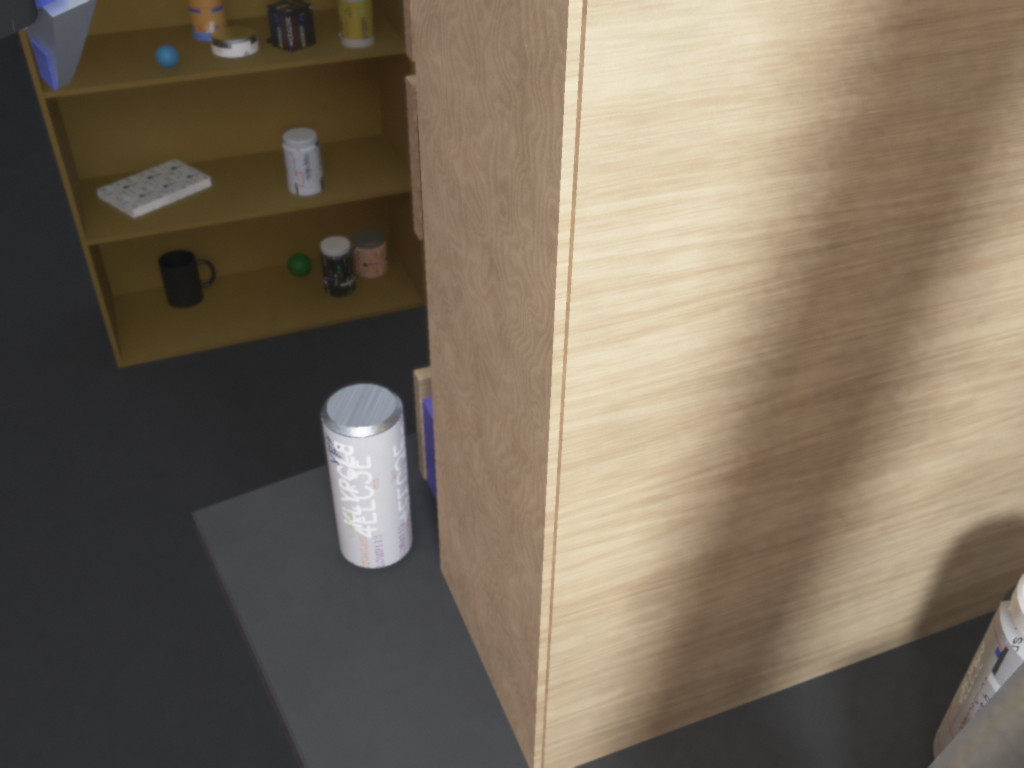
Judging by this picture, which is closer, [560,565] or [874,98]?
[874,98]

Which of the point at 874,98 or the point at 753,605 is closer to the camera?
the point at 874,98

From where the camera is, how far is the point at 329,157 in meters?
2.186

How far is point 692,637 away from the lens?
1.832 ft

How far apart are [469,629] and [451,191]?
32.2 centimetres

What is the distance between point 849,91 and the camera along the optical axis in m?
0.369

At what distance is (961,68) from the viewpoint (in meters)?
0.383

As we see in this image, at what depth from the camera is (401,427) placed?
2.143 feet

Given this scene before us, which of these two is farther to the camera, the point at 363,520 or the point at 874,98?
the point at 363,520

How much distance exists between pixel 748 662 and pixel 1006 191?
1.021ft

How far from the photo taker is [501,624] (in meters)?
0.579

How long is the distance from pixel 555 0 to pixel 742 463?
0.814 ft

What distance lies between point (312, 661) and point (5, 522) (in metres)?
1.319

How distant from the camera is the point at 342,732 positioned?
61.2 centimetres

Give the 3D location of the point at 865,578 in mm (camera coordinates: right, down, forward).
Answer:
(212, 116, 594)

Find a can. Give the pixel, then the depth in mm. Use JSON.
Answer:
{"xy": [368, 474], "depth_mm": 652}

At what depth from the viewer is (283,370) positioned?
2.080m

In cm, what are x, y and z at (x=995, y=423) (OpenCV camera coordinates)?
(26.6, 2.2, 54.6)
